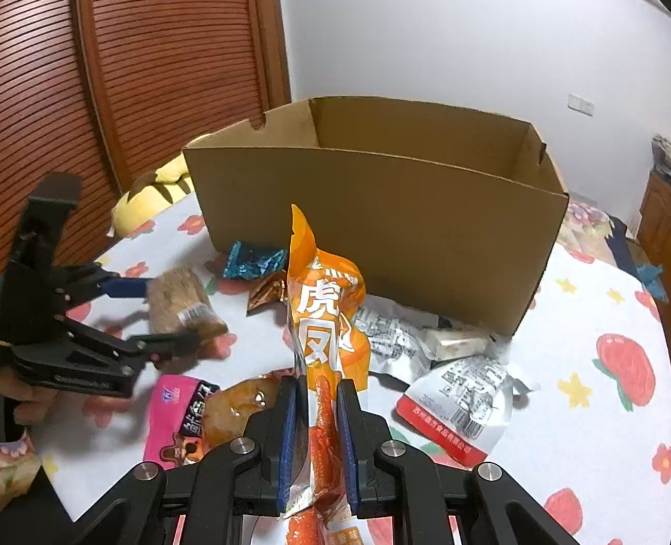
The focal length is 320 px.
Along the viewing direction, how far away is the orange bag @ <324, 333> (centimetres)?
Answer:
12.4 centimetres
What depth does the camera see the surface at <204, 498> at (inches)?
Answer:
2.0 inches
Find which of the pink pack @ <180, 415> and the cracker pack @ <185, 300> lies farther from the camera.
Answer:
The cracker pack
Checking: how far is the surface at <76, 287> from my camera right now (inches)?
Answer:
7.1 inches
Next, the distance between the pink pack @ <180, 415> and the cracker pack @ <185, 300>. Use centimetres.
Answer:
8.9 centimetres
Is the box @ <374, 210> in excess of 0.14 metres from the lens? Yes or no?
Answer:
Yes
